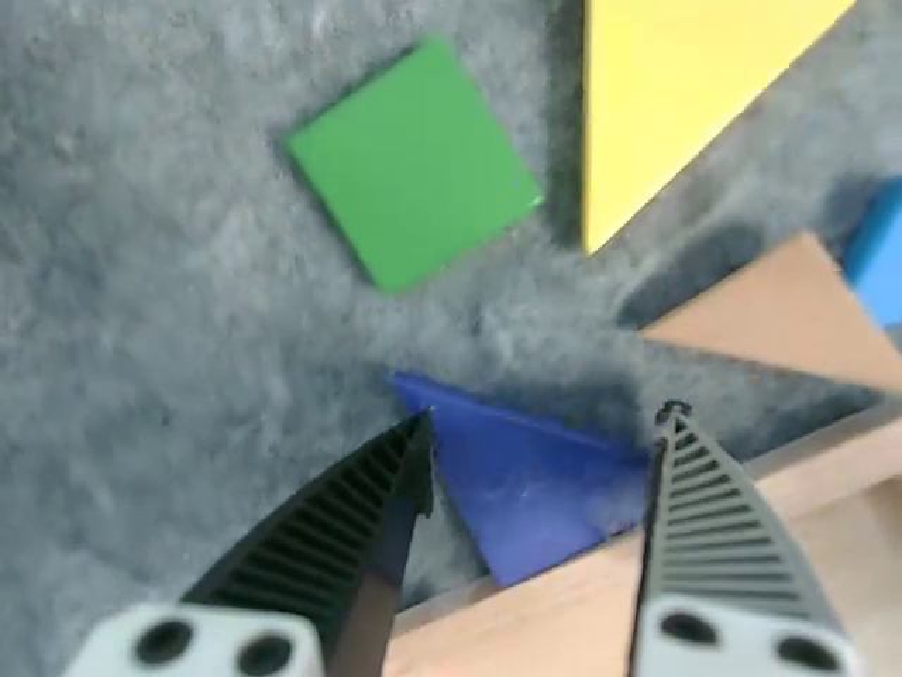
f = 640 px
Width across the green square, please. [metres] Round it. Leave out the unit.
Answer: 0.03
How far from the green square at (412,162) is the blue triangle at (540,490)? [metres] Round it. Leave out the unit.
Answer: 0.07
